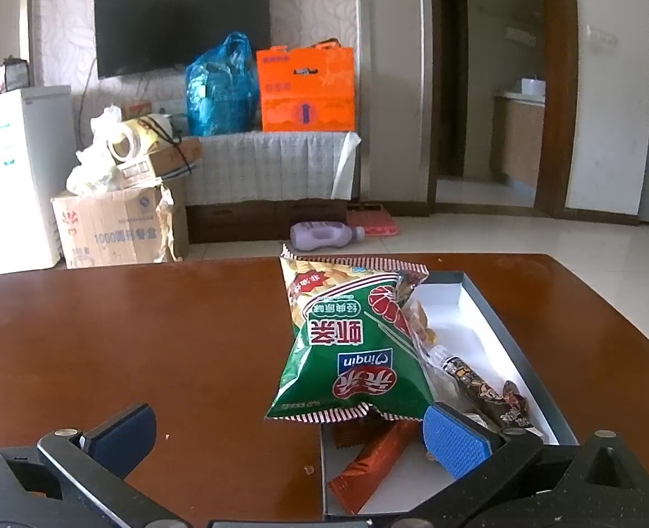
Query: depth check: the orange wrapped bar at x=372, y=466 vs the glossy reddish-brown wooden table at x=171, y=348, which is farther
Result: The glossy reddish-brown wooden table
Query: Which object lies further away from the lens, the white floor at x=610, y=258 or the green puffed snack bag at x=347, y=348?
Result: The white floor
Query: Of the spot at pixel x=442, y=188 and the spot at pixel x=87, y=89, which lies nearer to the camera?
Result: The spot at pixel x=87, y=89
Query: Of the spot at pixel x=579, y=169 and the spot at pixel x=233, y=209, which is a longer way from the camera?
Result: The spot at pixel x=579, y=169
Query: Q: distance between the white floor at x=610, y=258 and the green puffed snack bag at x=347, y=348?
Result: 9.8 feet
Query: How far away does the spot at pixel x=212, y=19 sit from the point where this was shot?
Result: 7.5 feet
